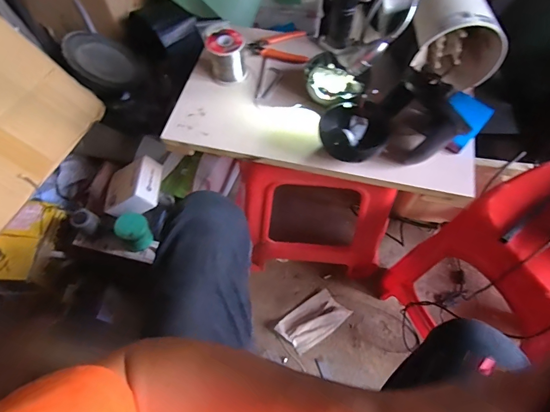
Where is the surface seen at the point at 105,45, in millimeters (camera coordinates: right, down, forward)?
(-463, -437, 992)

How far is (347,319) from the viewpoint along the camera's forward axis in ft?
2.927

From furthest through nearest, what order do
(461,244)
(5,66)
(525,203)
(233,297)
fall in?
(5,66), (461,244), (525,203), (233,297)

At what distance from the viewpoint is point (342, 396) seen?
22.2cm

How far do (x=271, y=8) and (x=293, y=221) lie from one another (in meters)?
0.649

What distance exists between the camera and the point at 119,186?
78.9 cm

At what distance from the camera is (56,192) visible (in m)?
0.894

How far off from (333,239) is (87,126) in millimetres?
633

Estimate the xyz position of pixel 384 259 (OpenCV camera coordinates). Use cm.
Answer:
(29.1, 14.3, 96.9)

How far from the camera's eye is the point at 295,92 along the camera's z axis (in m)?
0.630

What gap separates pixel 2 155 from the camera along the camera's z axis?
2.088 ft

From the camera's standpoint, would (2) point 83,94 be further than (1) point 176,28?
No

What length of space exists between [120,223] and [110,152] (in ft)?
1.164

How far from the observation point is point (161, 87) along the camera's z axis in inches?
42.45

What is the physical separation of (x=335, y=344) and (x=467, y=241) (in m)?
0.414

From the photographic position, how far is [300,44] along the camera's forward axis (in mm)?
694

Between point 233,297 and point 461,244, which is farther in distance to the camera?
point 461,244

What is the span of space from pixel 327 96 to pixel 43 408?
21.25 inches

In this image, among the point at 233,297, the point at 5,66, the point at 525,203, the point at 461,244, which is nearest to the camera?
the point at 233,297

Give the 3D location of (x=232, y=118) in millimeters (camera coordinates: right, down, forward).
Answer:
(-72, -147, 615)

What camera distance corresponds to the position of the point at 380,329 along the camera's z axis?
0.880m

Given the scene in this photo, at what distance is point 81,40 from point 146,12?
0.185 m

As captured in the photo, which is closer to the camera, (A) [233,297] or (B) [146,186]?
(A) [233,297]
